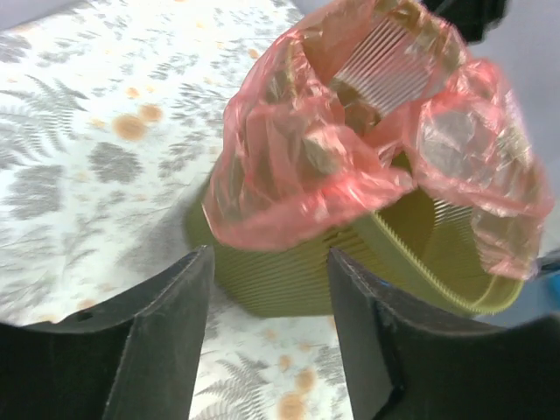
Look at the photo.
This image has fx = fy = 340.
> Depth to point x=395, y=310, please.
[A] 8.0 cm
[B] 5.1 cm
[A]
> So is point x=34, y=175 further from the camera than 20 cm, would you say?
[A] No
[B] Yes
[B]
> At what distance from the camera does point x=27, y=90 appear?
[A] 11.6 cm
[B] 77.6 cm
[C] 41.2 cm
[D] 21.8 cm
[C]
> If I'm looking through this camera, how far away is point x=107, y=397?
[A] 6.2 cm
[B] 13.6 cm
[A]
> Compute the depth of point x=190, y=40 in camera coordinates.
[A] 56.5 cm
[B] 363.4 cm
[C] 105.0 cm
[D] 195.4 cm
[A]
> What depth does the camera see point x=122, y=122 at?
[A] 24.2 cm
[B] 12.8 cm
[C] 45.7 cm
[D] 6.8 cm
[C]
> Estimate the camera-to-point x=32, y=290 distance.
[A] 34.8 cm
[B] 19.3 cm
[A]
